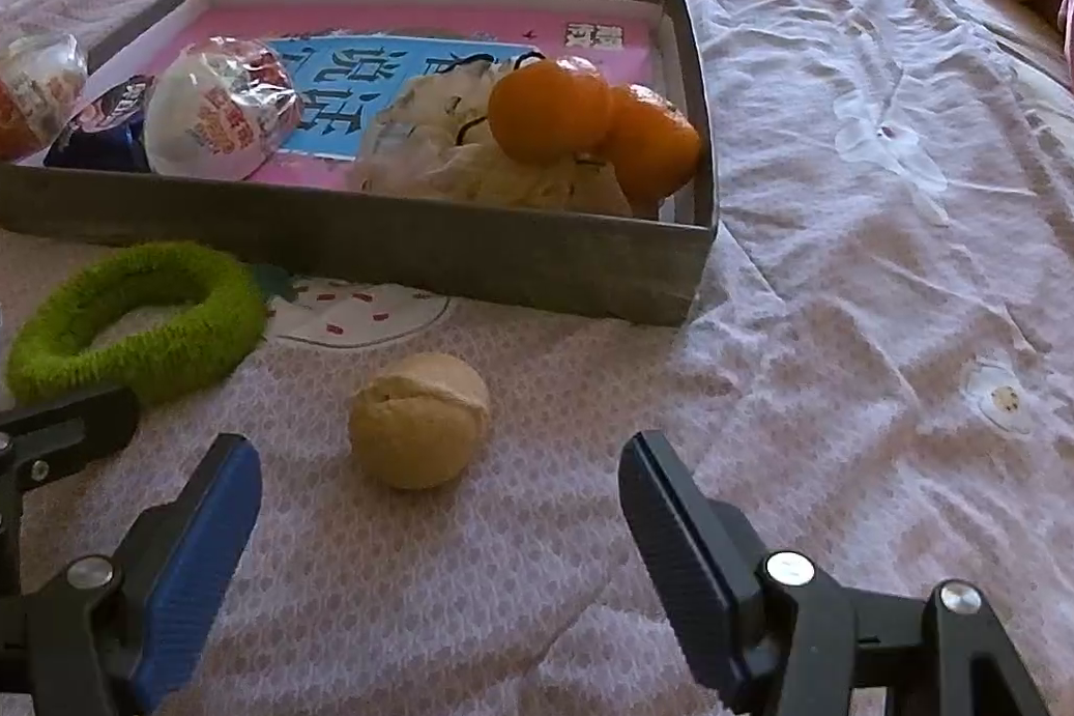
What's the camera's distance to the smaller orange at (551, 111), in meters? 0.177
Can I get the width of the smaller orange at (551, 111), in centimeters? 3.8
